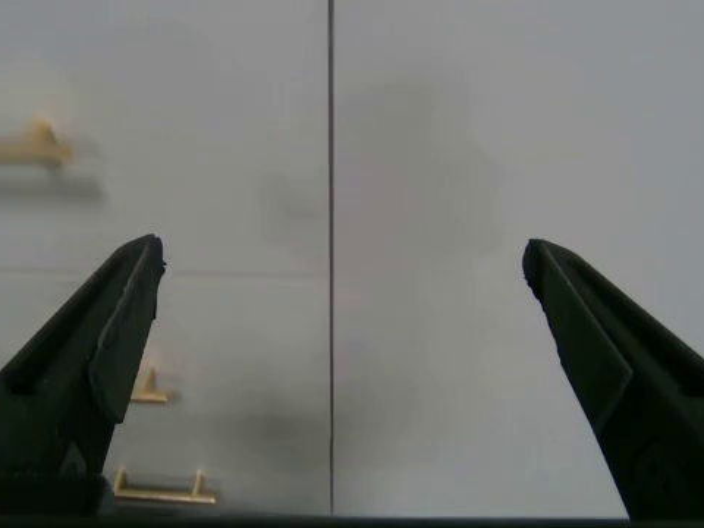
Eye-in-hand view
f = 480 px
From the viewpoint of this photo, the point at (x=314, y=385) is 15.1 in away.
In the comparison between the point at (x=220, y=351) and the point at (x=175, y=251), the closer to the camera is the point at (x=175, y=251).
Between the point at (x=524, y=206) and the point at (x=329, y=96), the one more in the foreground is the point at (x=329, y=96).
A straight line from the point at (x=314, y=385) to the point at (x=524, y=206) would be 8.4 in long.
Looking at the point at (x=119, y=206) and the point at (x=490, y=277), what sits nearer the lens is the point at (x=119, y=206).
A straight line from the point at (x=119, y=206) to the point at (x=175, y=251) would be 1.6 in long.
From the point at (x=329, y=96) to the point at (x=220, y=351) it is 8.3 in.
